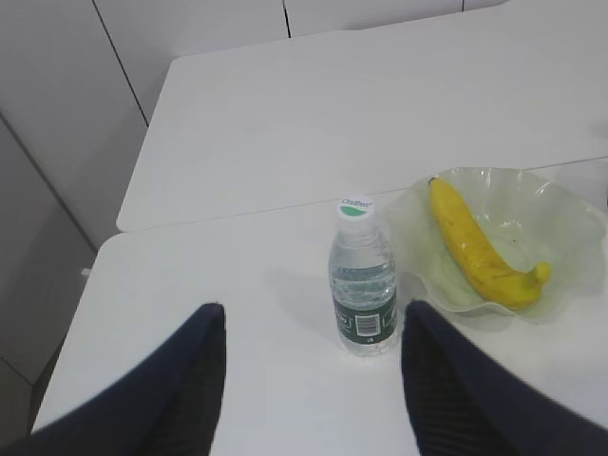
What is the distance between the camera and the plate at pixel (570, 223)? I need it in millimetres. A rough figure will do. Leave out the unit.
491
whats closer to the camera the spot at (195, 19) or the banana at pixel (477, 247)
banana at pixel (477, 247)
What's the distance between the spot at (211, 93) and the plate at pixel (570, 223)? I need it in millimetres. A rough figure will do. Leave out the unit.
661
Camera-to-spot at (60, 429) range? I need it in millimetres. A rough figure will do. Leave out the unit.
67
